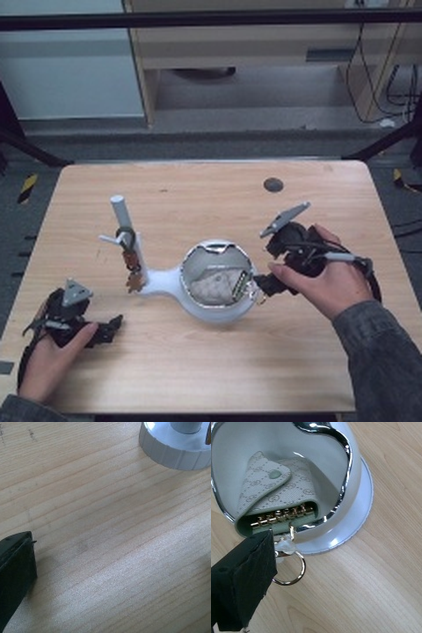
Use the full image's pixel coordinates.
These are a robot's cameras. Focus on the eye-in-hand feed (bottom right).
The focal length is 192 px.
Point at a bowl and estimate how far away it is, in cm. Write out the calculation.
Pixel: (282, 439)
Edges: (212, 487), (372, 487)
Apparent span = 372 - 212 = 160 px
True span: about 17.4 cm
Distance from the camera = focal length * true span / apparent span = 192 * 17.4 / 160 = 20.9 cm
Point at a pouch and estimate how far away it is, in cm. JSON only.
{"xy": [279, 488], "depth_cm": 15.6}
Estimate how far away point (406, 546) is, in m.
0.243
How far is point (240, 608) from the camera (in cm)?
6.5
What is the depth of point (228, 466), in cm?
18.3
